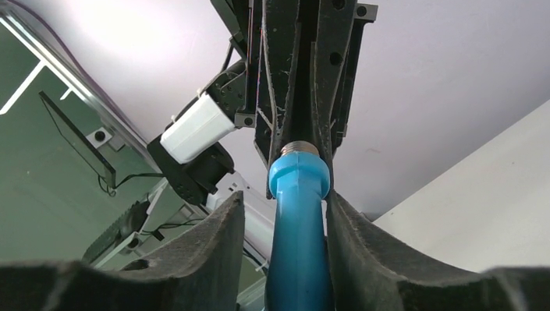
**Ranking the surface at 209,298 and the surface at 457,54 by distance from the camera, which comes out farther?**
the surface at 457,54

**the surface at 499,12 or the surface at 104,139 nearer to camera**
the surface at 499,12

**What is the depth value of the surface at 383,118?**
76.6 centimetres

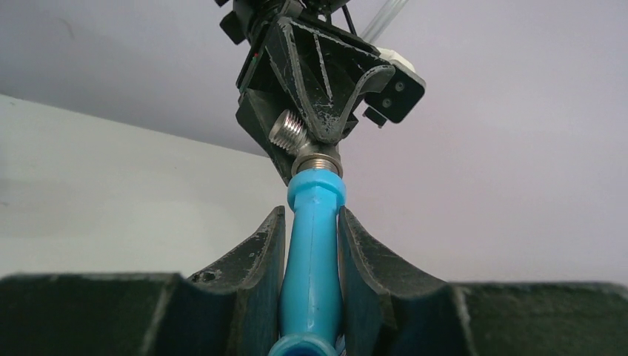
**Ranking the surface at 398,81 and the surface at 204,156 by distance from the camera, which comes out farther?**
the surface at 204,156

**the surface at 253,301 or the surface at 589,231 nearer to camera**
the surface at 253,301

**What is the depth value of the surface at 232,239?**
59.2 centimetres

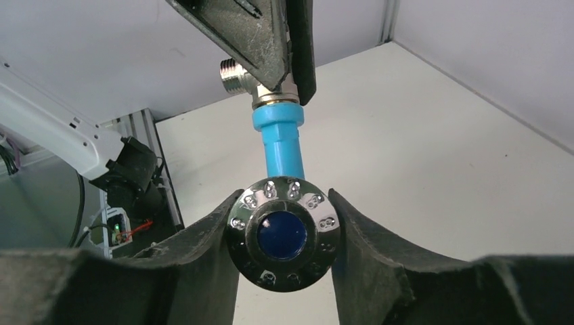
**Ranking the surface at 220,210 and the surface at 266,311 by distance from the camera, which comes out farther?**
the surface at 266,311

**the surface at 229,85 or the surface at 164,190 nearer to camera**
the surface at 229,85

**What is the depth value of the surface at 214,93?**
78.9 centimetres

